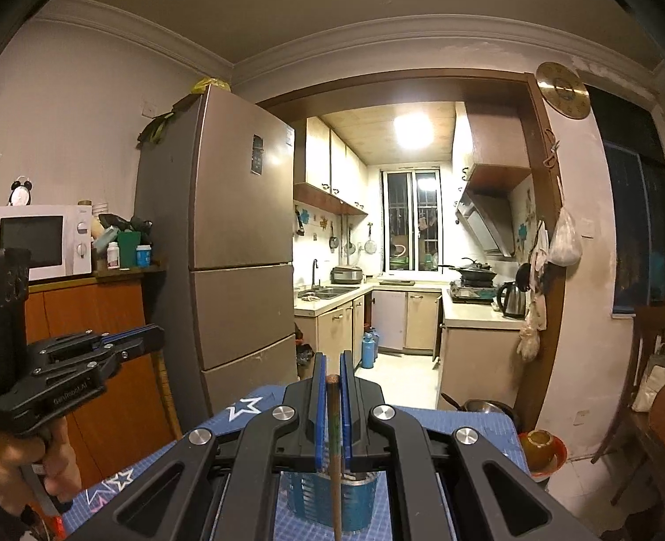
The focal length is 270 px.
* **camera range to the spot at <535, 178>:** 1.10 m
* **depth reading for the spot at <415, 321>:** 2.83 m
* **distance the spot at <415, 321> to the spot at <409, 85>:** 2.31 m
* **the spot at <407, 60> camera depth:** 1.11 m
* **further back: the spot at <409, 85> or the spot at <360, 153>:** the spot at <360, 153>
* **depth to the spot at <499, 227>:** 1.75 m
